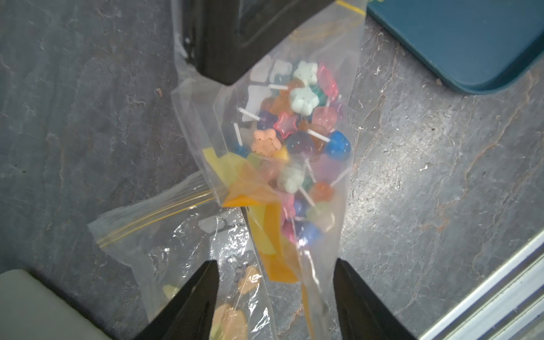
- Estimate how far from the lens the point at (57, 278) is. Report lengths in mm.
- Around 244mm
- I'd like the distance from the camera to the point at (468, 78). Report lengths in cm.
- Around 16.8cm
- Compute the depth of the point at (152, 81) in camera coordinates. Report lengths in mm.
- Around 202mm
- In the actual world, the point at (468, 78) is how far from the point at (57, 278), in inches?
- Around 19.8in
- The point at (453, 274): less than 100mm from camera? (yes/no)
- No
